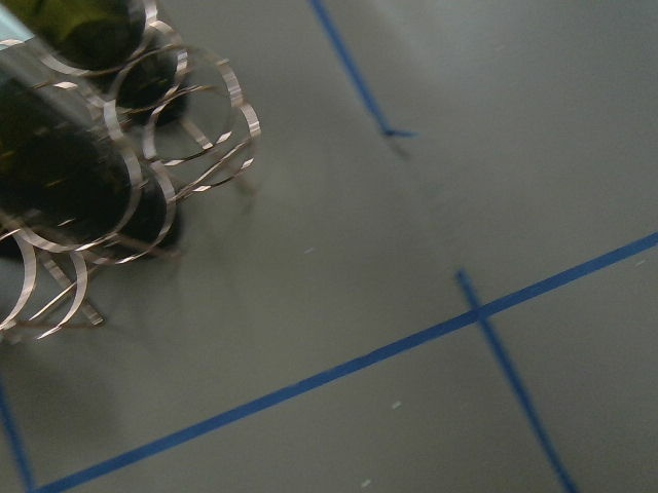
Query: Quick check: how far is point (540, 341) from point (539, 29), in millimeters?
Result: 277 millimeters
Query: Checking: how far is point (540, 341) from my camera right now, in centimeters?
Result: 39.0 centimeters
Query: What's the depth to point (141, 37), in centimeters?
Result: 37.9 centimeters
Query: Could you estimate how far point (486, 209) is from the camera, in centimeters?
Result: 40.8 centimeters
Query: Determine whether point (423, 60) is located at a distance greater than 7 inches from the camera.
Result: yes
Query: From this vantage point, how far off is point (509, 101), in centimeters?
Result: 42.0 centimeters
